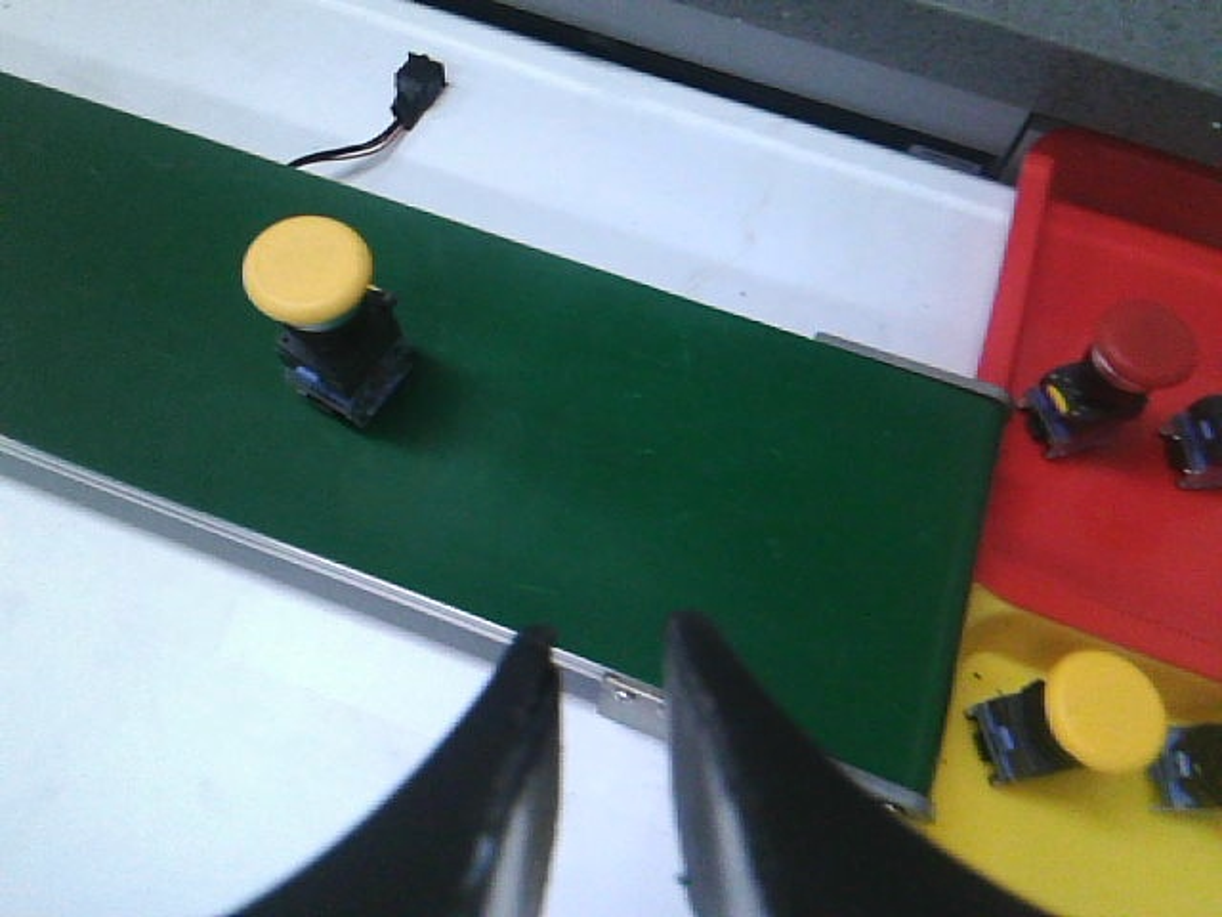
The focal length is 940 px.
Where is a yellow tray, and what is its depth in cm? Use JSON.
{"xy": [1079, 841], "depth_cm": 35.3}
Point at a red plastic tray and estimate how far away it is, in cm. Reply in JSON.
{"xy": [1096, 543], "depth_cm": 40.0}
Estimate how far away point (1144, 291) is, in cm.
46.0
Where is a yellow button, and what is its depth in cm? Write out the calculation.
Position in the image: (308, 268)
Opposite edges: (243, 272), (371, 272)
Apparent span = 371 - 243 = 128 px
True span ≈ 3.7 cm
Depth = focal length × true span / apparent span = 940 × 3.7 / 128 = 27.2 cm
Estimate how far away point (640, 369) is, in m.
0.357
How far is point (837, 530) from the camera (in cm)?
33.3
